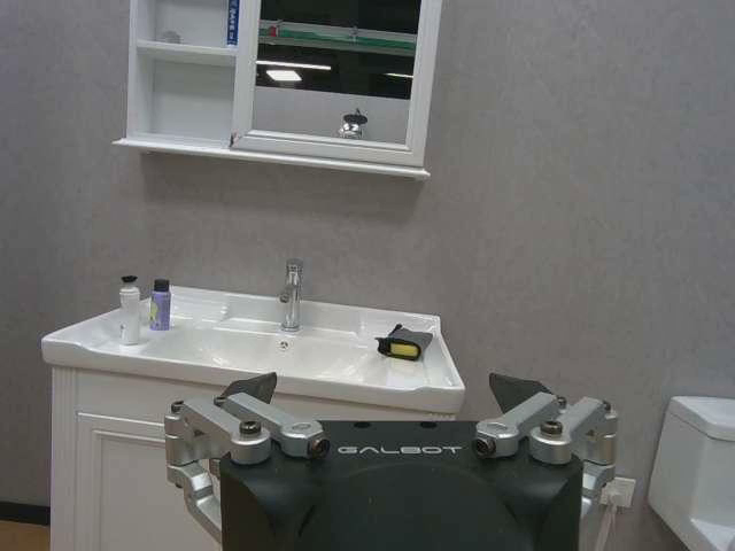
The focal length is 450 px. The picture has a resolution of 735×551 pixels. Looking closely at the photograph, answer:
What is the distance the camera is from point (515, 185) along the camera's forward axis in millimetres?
1220

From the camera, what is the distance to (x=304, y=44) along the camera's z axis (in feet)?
3.64

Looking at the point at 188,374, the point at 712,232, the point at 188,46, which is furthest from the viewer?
the point at 712,232

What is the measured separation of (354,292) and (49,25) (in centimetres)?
111.1

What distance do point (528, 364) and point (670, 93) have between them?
817 millimetres

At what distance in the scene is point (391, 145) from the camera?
1.12 meters

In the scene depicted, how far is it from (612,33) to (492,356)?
3.009 ft

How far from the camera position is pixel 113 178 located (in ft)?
4.15

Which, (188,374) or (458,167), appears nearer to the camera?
(188,374)

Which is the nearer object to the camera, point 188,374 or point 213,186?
point 188,374

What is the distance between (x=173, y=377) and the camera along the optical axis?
2.725ft

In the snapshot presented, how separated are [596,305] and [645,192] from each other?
335 mm

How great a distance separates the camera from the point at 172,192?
126.2cm

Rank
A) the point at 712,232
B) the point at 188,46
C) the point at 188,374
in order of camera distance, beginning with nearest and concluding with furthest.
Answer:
the point at 188,374, the point at 188,46, the point at 712,232

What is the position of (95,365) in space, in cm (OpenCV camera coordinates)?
(-50.4, 16.4, 83.9)

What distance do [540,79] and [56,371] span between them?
1.31 m

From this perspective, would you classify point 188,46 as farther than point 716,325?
No

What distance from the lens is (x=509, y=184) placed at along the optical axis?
1220mm

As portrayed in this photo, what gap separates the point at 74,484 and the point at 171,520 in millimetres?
208

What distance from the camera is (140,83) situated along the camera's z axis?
115.2cm

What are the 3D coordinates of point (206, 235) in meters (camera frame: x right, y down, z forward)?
(-0.446, -0.123, 1.276)

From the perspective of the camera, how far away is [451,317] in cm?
128.1

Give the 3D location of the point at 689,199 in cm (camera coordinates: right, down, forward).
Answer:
(88.8, -21.7, 120.4)
